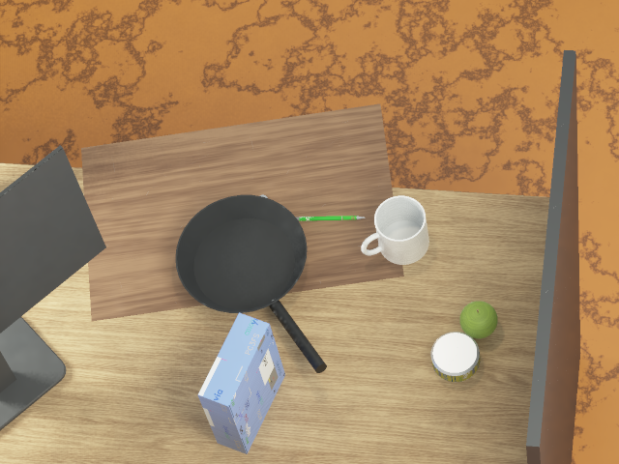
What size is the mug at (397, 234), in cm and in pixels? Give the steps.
Physical size: about 11.9 cm
Edge pixels: (390, 261), (409, 198)
Apparent size = sqrt((409 - 390)^2 + (261 - 198)^2) = 66 px
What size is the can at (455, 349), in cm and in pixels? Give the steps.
Physical size: about 8.8 cm
Edge pixels: (455, 332), (455, 381)
Apparent size = 381 - 332 = 49 px
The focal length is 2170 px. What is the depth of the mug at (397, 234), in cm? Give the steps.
Depth = focal length * physical size / apparent size = 2170 * 11.9 / 66 = 391.3 cm
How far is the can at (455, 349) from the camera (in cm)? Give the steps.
Depth = focal length * physical size / apparent size = 2170 * 8.8 / 49 = 389.7 cm
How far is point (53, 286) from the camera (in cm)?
381.3
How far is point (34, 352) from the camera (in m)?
3.909
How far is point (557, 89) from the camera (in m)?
4.866
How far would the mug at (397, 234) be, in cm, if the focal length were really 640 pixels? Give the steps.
Depth = focal length * physical size / apparent size = 640 * 11.9 / 66 = 115.4 cm
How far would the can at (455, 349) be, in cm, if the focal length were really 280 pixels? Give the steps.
Depth = focal length * physical size / apparent size = 280 * 8.8 / 49 = 50.3 cm
